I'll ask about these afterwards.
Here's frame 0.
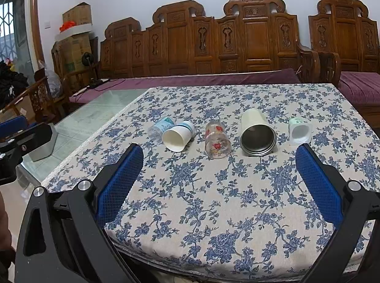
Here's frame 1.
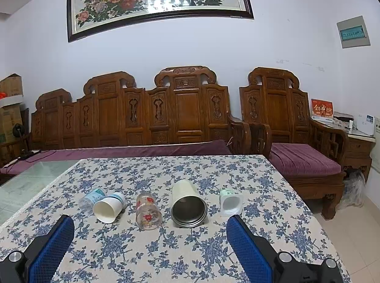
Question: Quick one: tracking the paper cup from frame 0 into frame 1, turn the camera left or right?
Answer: left

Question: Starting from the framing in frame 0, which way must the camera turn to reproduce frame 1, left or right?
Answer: right

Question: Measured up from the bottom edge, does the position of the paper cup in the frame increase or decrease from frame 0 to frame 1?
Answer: decrease

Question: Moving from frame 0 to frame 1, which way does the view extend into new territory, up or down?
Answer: up

